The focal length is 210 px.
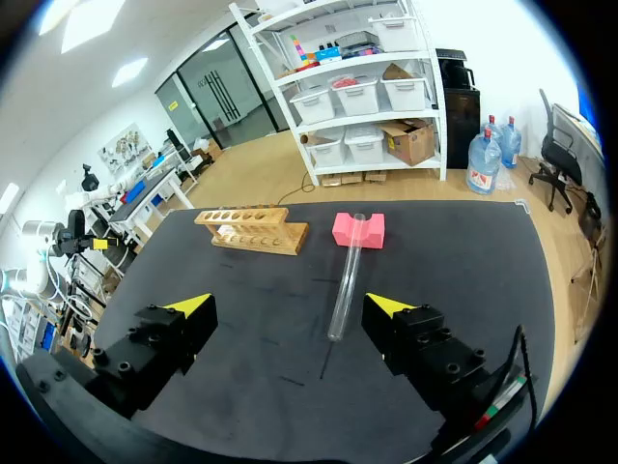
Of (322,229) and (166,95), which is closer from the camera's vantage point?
(322,229)

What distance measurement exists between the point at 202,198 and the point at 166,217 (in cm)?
220.8

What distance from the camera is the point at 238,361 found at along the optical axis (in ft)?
0.841

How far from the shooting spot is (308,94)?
128.7cm

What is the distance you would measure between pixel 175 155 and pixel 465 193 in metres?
4.192

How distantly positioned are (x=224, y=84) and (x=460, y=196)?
155.68 inches

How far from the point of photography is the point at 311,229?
40.0 cm

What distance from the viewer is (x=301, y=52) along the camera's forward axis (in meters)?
1.064

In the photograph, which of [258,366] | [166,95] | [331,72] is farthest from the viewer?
[166,95]

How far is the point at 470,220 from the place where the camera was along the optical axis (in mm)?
266

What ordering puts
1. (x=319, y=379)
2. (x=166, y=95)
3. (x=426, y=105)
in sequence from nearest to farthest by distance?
(x=319, y=379), (x=426, y=105), (x=166, y=95)

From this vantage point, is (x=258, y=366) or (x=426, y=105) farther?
(x=426, y=105)

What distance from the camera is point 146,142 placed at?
3.482m

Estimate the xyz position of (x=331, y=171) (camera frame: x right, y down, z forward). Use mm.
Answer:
(303, -457, 1680)

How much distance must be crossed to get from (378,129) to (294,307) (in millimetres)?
1539

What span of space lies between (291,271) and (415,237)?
0.725 feet

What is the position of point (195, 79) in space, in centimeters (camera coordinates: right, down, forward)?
(-202.1, -293.3, 296.3)

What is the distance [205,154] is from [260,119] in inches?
52.07

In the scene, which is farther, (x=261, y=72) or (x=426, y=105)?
(x=261, y=72)

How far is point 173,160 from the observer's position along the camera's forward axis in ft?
11.157

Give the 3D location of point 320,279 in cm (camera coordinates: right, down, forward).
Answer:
(3.8, 8.6, 31.5)

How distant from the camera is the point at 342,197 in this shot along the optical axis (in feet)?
5.333

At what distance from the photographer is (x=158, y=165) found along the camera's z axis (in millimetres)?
2752
